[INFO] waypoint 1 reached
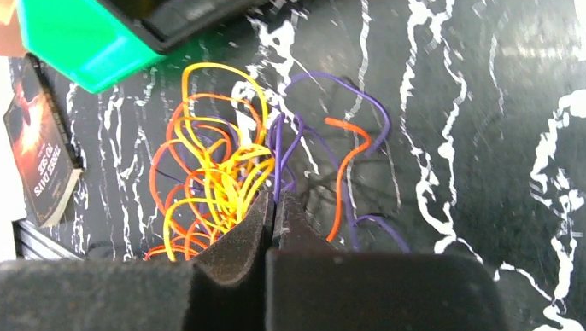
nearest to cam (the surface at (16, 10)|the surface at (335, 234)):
surface at (335, 234)
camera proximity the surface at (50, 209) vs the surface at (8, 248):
surface at (50, 209)
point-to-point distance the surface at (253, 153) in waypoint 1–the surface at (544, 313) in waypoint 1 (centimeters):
18
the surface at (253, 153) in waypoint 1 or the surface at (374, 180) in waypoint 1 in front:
surface at (374, 180) in waypoint 1
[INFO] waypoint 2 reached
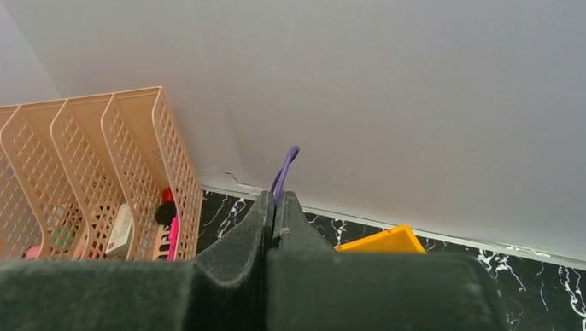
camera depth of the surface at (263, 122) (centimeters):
67
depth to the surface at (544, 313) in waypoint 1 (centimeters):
16
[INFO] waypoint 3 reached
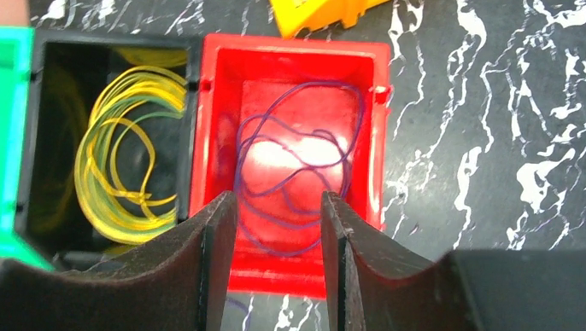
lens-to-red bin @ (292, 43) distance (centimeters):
24
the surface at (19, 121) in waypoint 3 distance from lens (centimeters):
25
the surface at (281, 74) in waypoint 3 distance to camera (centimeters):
29
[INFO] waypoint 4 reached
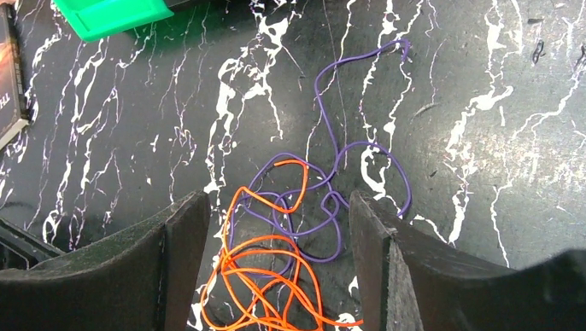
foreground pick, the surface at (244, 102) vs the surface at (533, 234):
surface at (533, 234)
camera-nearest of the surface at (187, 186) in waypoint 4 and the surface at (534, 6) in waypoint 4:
surface at (534, 6) in waypoint 4
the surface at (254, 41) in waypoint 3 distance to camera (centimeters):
24
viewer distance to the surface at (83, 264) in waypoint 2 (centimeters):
3
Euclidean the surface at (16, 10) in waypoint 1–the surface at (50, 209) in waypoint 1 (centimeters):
26
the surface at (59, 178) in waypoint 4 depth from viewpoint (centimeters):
40
